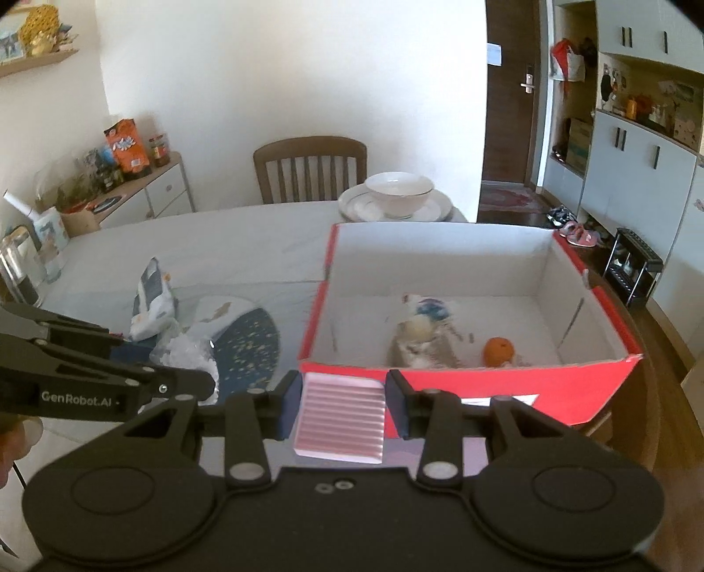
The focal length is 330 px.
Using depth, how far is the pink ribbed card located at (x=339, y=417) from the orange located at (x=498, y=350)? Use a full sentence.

Measured in 3D, the distance from the pink ribbed card located at (x=339, y=417) to the orange located at (x=498, y=350) is 0.244 m.

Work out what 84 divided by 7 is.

84 divided by 7 is 12.

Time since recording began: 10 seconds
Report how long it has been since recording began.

It has been 10 seconds since recording began.

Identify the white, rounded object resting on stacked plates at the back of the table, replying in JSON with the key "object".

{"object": "bowl"}

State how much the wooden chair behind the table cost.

Can't tell from the photo.

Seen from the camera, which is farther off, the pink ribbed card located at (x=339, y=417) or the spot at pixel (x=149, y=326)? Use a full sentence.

As for the pink ribbed card located at (x=339, y=417) and the spot at pixel (x=149, y=326), the farther away is the spot at pixel (x=149, y=326).

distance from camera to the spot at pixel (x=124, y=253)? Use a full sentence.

The picture puts the spot at pixel (x=124, y=253) at a depth of 0.621 m.

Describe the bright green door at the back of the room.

The door at the back is dark brown, not bright green.

